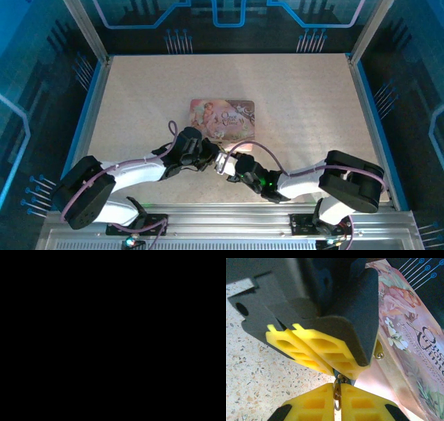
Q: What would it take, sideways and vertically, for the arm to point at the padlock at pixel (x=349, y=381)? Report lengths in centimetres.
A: right 0.9 cm; up 0.4 cm
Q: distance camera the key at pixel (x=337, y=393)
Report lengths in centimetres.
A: around 7.6 cm
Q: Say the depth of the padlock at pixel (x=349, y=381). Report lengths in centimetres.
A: around 9.5 cm
